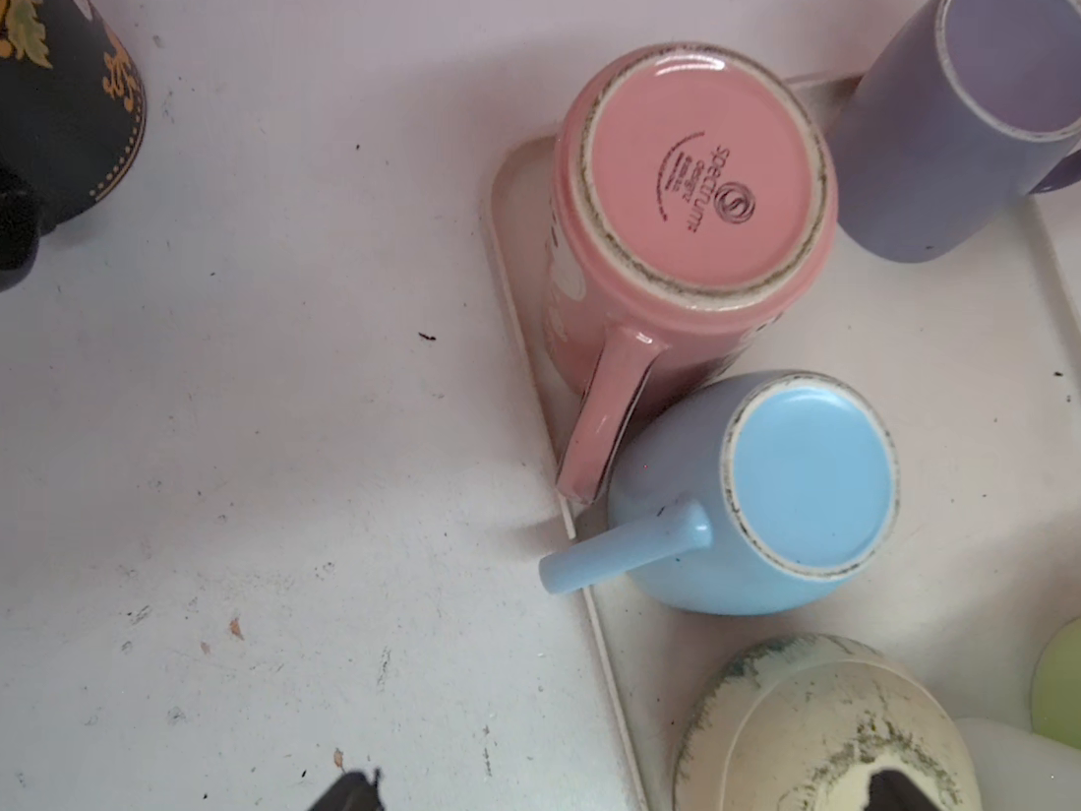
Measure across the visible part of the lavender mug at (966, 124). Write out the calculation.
Real size ≈ 8.0 cm
Endpoints: (910, 20), (1009, 203)
Apparent size = sqrt((1009 - 910)^2 + (203 - 20)^2) = 208 px
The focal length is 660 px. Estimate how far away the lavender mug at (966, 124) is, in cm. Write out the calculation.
Depth = focal length * real size / apparent size = 660 * 8.0 / 208 = 25.4 cm
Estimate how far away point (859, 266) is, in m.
0.326
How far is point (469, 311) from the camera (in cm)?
29.5
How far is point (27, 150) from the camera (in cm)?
24.0
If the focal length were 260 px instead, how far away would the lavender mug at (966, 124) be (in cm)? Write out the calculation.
Depth = focal length * real size / apparent size = 260 * 8.0 / 208 = 10.0 cm
